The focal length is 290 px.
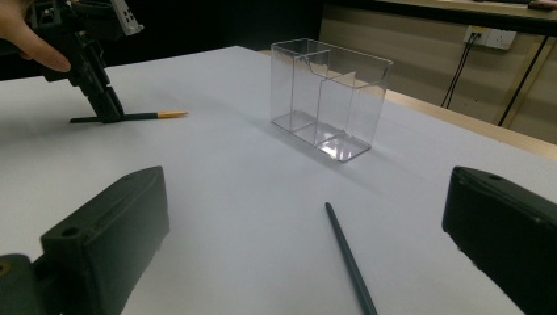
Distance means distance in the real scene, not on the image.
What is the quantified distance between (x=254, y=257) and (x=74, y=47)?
0.284 meters

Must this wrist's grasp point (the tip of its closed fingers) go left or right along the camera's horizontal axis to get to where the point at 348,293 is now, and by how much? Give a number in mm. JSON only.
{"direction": "right", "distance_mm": 38}

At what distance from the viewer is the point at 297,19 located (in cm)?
125.7

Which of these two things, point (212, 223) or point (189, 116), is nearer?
point (212, 223)

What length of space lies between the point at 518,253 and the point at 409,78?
63.40 inches

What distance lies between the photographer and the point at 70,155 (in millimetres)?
308

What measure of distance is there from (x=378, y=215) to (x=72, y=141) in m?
0.346

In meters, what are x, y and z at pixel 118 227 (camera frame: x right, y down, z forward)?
(-0.033, 0.015, 0.059)

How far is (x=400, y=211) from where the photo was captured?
251 millimetres

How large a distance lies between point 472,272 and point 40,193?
362 millimetres

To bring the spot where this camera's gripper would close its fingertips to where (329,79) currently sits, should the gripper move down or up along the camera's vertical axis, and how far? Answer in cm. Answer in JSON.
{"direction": "up", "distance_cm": 8.2}

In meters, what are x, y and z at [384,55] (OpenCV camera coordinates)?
(0.575, -0.548, 1.538)

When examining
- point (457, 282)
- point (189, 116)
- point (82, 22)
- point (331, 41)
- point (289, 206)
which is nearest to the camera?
point (457, 282)

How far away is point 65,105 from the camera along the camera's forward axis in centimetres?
40.9

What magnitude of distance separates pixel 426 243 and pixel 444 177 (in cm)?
10.2

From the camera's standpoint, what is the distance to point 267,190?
0.268 m

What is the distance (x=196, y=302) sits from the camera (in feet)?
0.586

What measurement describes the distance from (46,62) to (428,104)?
1.779 ft

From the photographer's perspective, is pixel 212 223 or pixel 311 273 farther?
pixel 212 223

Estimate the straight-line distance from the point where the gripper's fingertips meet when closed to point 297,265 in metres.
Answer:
0.115

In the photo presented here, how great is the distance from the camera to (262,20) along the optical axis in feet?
3.631

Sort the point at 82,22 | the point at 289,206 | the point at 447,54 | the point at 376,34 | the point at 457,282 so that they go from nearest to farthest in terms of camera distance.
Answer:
the point at 457,282 → the point at 289,206 → the point at 82,22 → the point at 447,54 → the point at 376,34

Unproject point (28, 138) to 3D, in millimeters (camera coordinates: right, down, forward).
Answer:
(-294, -22, 334)

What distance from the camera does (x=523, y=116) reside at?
1224 millimetres

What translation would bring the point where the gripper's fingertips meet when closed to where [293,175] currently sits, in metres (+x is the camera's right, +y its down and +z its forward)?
(0.007, 0.012, 0.178)

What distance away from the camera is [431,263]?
20.7 centimetres

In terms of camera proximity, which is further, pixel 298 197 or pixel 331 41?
pixel 331 41
